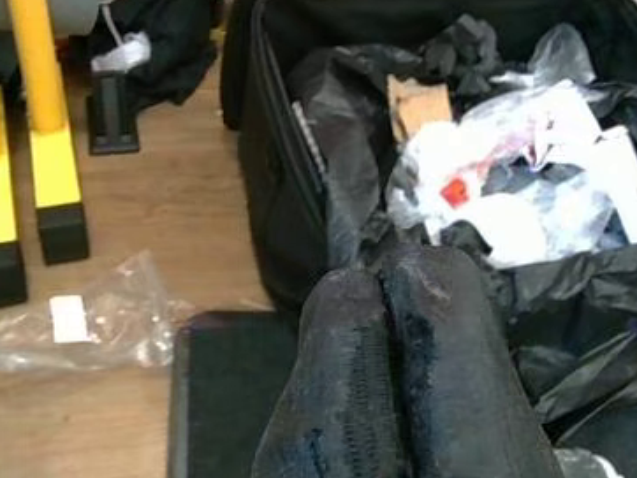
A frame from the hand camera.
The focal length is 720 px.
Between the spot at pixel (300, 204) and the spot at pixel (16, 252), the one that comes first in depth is the spot at pixel (300, 204).
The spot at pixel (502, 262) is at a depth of 26.2 inches.
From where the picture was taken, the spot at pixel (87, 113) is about 38.6 inches away.
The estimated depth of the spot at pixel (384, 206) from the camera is 27.8 inches.
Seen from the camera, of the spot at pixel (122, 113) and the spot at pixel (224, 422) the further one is the spot at pixel (122, 113).
